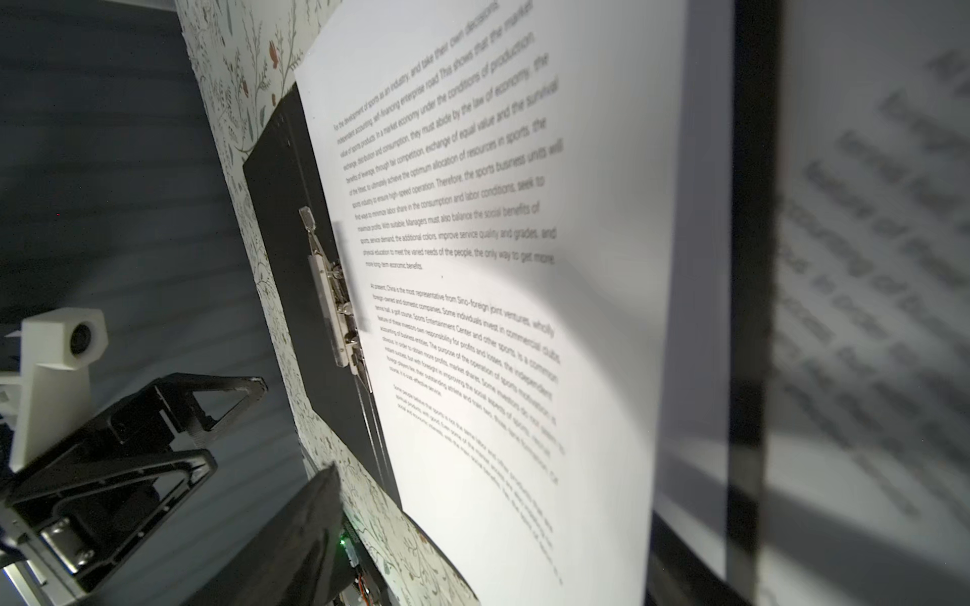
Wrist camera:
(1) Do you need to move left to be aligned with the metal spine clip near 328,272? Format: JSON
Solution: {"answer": true}
